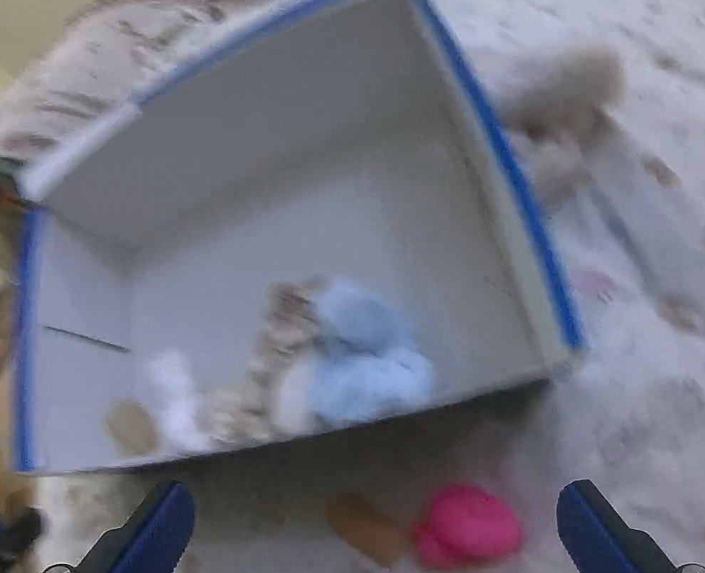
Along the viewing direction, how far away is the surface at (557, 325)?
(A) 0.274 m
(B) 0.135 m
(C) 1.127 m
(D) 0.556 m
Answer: (B)
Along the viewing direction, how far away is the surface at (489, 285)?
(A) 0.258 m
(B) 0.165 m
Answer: (A)
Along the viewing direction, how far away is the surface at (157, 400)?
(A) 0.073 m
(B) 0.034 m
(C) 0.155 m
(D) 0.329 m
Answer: (D)
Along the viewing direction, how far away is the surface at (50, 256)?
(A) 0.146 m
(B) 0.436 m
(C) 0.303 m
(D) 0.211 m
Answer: (C)
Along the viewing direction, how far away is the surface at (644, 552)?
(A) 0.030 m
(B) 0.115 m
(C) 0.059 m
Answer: (C)
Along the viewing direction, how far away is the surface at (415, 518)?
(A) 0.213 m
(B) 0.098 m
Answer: (A)
